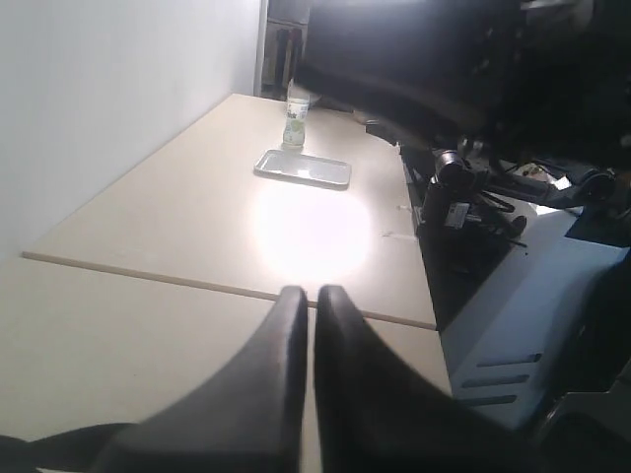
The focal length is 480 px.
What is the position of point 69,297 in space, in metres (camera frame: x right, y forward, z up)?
(-0.230, 0.467, -0.079)

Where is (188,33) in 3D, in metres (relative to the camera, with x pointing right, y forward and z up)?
(-0.211, 0.843, 0.313)

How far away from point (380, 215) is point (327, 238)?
0.120m

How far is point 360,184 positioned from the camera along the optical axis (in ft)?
2.638

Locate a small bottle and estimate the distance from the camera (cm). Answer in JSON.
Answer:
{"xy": [294, 122], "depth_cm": 88.9}

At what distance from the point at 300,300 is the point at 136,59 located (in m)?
0.672

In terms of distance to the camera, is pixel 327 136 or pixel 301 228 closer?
pixel 301 228

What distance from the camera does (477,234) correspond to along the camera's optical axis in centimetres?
70.7

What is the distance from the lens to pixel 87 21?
1.845 feet

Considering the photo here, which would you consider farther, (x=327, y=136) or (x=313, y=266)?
(x=327, y=136)

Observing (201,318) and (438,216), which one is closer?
(201,318)

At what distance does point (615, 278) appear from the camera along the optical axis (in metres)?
0.713

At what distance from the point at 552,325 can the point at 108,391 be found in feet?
2.151

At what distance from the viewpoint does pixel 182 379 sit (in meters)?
0.403

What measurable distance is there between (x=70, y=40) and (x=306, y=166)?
1.352 feet

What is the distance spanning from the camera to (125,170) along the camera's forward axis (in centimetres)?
71.7

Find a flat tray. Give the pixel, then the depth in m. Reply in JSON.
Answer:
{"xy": [303, 168], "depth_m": 0.834}

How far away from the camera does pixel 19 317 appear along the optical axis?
43.3 cm

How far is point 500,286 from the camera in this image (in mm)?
733
